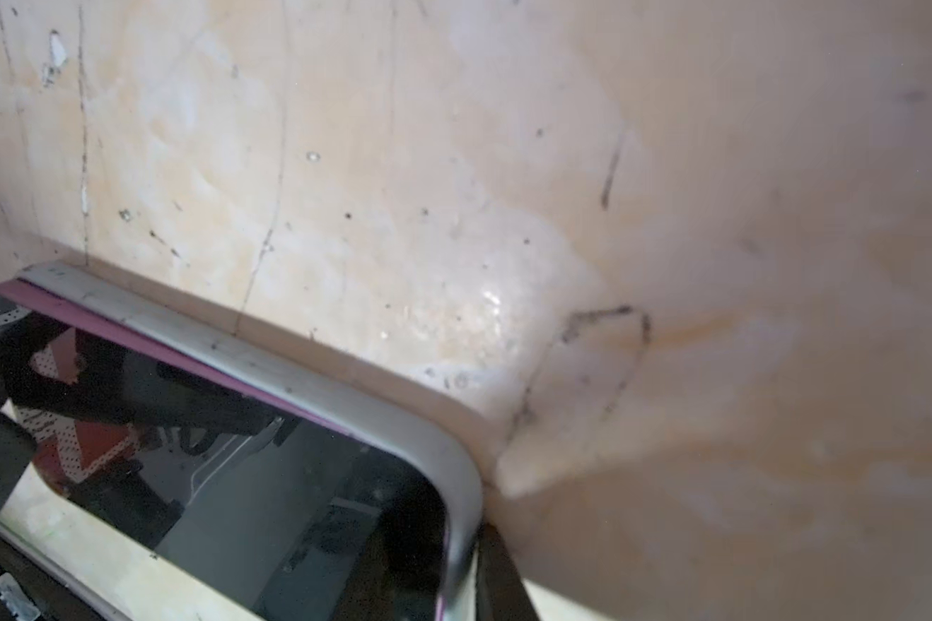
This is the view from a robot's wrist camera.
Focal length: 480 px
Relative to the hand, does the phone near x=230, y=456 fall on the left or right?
Hmm, left.

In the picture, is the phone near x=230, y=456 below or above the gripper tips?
In the picture, the phone near x=230, y=456 is above the gripper tips.

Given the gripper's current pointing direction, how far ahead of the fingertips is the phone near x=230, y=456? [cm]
That'd be 1.9 cm.

